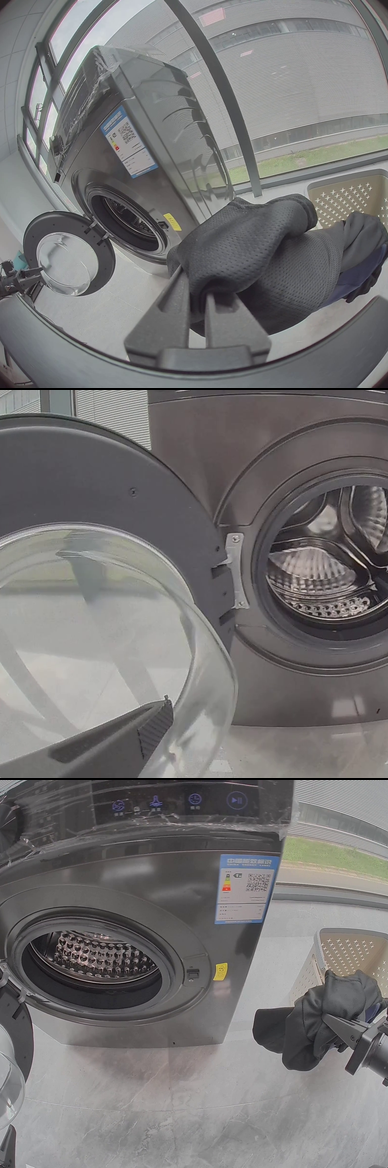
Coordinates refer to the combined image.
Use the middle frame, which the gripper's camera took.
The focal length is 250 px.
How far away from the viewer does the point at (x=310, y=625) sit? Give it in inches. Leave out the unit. 17.6
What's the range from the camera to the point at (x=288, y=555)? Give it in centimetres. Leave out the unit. 63.7
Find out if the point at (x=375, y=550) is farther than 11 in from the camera Yes.
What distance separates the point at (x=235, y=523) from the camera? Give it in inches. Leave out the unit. 13.6
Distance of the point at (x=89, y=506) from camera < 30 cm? Yes.
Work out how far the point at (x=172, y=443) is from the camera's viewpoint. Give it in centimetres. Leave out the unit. 30.8
